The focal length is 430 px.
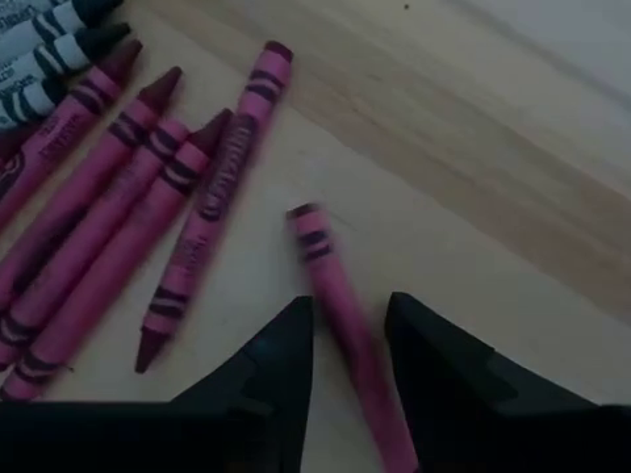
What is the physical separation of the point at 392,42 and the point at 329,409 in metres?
0.096

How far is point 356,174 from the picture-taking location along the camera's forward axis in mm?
111

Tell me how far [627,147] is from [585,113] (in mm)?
13

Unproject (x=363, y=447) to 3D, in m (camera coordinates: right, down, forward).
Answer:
(0.012, 0.052, 0.105)

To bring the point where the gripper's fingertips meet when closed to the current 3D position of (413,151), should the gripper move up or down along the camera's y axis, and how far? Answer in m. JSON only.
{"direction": "up", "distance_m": 0.041}

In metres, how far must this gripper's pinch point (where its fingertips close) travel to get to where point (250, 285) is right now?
0.027

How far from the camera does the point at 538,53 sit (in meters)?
0.111

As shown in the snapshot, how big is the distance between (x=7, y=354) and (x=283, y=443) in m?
0.087

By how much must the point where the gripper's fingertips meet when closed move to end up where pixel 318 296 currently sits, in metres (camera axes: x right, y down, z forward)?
(-0.009, -0.004, -0.001)

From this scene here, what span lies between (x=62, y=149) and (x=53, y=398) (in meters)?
0.066

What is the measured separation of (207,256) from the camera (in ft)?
0.362

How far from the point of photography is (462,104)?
111mm

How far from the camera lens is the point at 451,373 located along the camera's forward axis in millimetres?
69

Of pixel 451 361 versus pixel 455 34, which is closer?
pixel 451 361

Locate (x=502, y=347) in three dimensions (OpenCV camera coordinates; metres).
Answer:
(0.046, 0.027, 0.105)

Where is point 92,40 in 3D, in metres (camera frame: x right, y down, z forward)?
(-0.060, -0.053, 0.113)

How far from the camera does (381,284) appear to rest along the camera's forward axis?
0.355ft

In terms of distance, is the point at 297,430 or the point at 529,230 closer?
the point at 297,430

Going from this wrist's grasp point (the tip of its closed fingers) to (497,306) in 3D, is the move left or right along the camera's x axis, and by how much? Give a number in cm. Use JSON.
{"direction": "right", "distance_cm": 3.5}

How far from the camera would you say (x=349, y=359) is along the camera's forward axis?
0.106 m

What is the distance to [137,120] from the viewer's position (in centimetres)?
11.0

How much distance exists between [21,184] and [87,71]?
3.5 cm

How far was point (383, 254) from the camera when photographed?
109mm

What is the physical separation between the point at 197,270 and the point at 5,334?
52 mm
